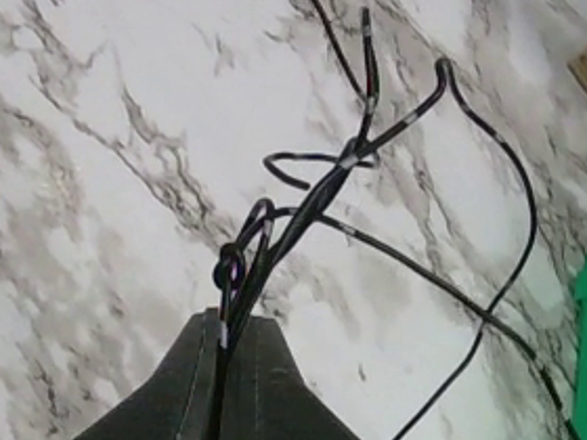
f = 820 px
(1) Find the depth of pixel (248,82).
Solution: 13.0 inches
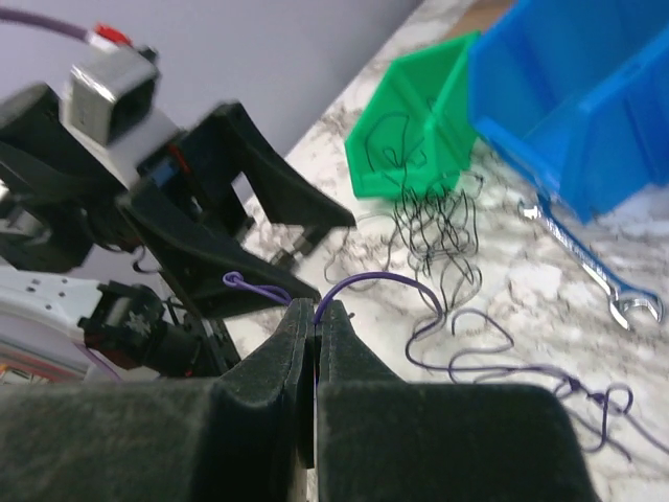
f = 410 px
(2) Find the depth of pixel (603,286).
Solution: 11.3 inches
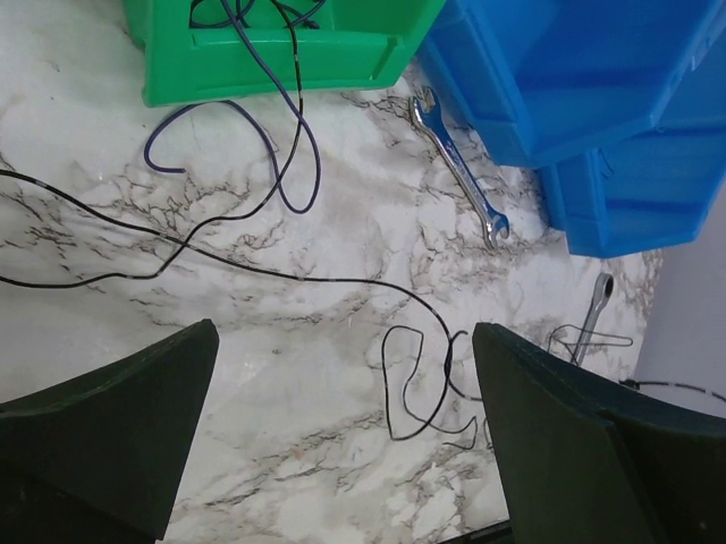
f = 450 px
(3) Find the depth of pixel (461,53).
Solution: 9.4 inches
